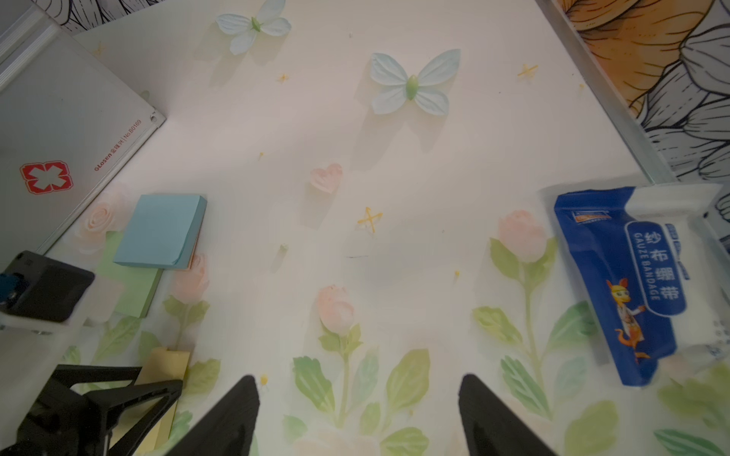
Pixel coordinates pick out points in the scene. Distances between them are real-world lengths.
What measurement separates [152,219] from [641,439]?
1.593 ft

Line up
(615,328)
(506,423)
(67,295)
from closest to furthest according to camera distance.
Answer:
(506,423) → (67,295) → (615,328)

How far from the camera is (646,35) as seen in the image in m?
0.274

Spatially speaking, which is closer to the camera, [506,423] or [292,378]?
[506,423]

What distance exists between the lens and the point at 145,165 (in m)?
0.325

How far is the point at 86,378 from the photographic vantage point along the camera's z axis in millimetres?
200

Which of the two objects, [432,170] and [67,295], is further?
[432,170]

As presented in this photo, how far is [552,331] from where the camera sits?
221mm

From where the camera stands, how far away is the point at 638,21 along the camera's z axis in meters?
0.278

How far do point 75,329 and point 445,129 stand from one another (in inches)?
13.48

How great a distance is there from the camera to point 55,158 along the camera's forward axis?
0.270 meters

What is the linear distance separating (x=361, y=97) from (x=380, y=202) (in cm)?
13.1

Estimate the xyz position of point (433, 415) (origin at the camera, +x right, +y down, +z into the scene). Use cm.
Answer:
(6.4, 14.0, 21.7)

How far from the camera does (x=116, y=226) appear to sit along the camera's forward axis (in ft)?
1.010

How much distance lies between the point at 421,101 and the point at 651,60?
247 millimetres

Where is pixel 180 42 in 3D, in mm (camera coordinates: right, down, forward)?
(-261, -268, 374)

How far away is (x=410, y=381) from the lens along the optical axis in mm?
226

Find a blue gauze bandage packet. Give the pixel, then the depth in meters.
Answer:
(632,284), 0.198 meters
